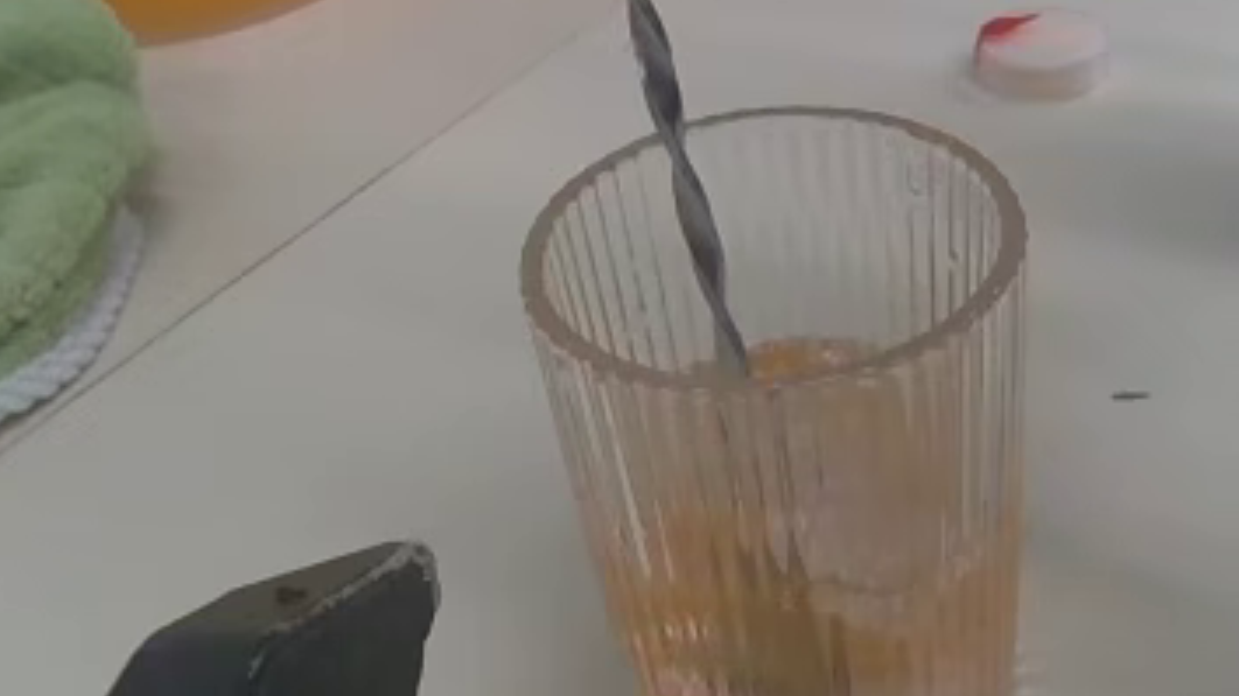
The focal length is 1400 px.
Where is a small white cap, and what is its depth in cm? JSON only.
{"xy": [1034, 57], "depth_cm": 38.8}
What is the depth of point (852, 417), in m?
0.17
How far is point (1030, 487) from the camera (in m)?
0.27
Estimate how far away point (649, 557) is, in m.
0.19
